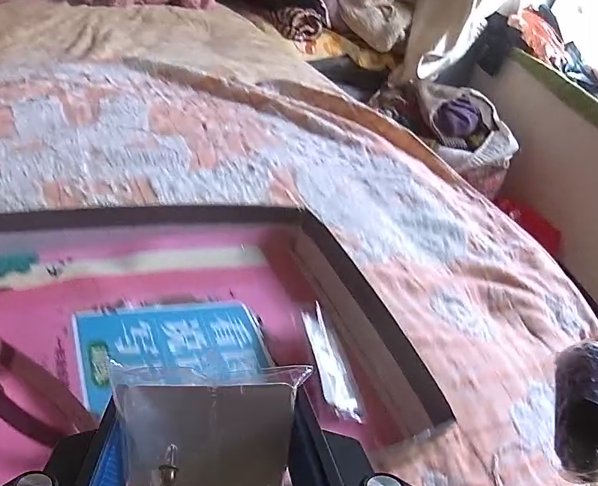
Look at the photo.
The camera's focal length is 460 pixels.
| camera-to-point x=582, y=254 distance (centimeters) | 153 |
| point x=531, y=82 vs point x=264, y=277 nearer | point x=264, y=277 |
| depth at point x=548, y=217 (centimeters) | 164 |
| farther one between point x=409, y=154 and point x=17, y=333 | point x=409, y=154 |
